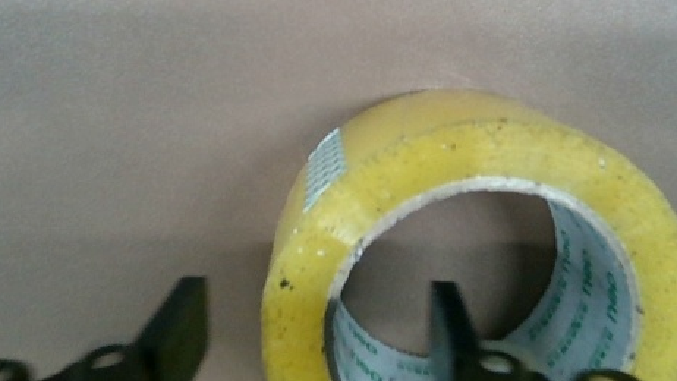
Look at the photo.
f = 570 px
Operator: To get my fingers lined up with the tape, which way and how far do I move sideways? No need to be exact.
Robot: Roughly 8cm right.
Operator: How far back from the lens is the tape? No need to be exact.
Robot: Approximately 15cm.
